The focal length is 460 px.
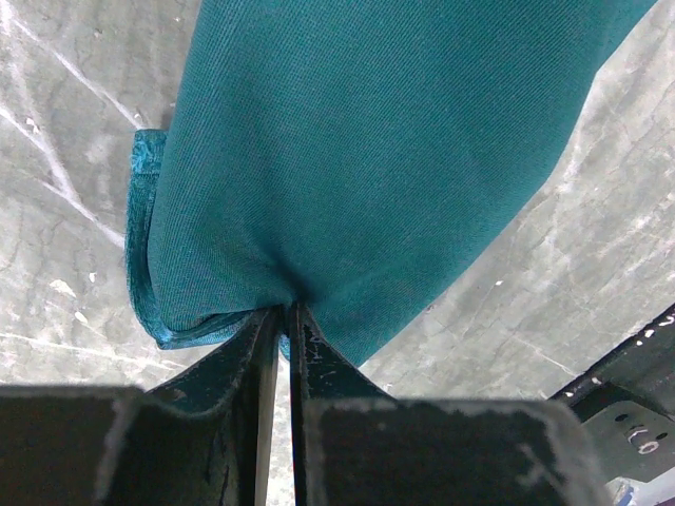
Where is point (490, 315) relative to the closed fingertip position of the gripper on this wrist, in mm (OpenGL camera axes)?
(76, -6, -31)

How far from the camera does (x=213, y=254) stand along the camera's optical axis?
0.374 feet

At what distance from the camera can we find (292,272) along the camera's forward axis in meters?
0.120

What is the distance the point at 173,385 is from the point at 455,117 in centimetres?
8.1

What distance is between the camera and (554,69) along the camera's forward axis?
0.104 meters

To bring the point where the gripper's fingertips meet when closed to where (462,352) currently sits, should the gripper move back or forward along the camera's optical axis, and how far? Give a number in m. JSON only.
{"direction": "forward", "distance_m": 0.040}

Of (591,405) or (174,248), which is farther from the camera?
(591,405)

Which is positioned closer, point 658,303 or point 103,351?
point 103,351

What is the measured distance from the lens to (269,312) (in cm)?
12.8

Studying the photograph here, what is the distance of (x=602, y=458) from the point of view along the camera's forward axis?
0.249 meters

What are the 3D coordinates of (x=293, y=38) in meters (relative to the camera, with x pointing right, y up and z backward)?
(-0.009, 0.042, -0.089)

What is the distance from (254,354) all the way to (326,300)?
3.5cm

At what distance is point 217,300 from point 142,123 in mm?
49

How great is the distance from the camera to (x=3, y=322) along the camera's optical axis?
135mm

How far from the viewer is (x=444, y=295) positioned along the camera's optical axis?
167 mm

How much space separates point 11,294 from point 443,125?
132 mm

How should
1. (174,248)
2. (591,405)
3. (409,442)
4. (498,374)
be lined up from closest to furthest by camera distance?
(409,442) < (174,248) < (498,374) < (591,405)

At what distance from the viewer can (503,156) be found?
112mm

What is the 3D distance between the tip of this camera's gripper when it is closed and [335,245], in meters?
0.042

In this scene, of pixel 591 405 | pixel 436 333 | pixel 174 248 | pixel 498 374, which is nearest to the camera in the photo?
pixel 174 248

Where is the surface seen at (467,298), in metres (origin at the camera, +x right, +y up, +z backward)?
(0.047, -0.017, -0.171)

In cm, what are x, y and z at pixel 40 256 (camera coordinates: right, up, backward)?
(-8.6, -0.1, -12.5)

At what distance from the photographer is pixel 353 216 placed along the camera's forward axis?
0.112 meters

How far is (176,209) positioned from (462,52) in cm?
7.1

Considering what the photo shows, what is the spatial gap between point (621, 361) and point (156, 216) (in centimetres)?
20.9

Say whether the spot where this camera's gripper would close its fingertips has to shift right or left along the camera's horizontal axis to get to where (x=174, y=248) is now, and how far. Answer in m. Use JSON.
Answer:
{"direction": "left", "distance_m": 0.023}

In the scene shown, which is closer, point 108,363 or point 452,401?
point 452,401
